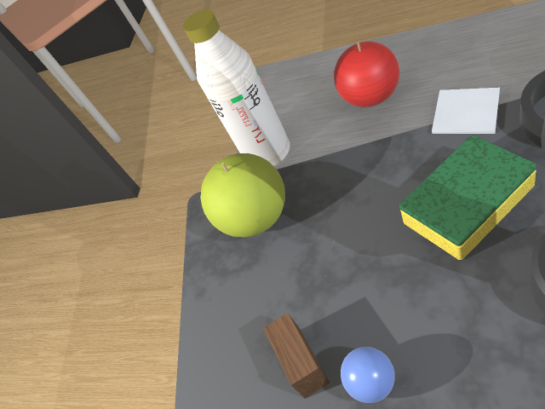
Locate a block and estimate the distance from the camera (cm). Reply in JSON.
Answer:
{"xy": [295, 356], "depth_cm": 37.3}

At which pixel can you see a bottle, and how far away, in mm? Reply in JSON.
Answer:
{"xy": [235, 90], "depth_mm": 468}

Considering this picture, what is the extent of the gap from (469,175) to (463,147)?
32mm

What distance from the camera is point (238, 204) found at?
0.446 metres

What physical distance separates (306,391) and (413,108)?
31.5 centimetres

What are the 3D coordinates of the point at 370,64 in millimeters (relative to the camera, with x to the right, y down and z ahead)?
(99, -143, 504)

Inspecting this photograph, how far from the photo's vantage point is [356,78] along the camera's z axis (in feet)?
1.670

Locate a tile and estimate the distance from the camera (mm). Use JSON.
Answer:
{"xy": [467, 111], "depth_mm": 494}

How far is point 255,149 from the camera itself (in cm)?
52.8

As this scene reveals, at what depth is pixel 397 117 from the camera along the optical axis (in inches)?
20.88

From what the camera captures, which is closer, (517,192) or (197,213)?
(517,192)

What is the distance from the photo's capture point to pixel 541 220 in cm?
40.6

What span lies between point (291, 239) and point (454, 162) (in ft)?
0.542

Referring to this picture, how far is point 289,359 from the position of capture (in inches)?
14.69

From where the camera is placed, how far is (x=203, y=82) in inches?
18.39

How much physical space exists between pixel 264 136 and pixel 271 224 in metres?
0.101

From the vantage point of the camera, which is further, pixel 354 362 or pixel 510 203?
pixel 510 203

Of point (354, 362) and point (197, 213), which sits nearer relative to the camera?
point (354, 362)

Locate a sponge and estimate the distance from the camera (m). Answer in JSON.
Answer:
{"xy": [467, 195], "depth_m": 0.409}

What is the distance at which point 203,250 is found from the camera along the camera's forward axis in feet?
1.683

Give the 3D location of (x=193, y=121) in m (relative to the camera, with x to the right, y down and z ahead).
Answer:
(-0.284, -0.299, 1.772)
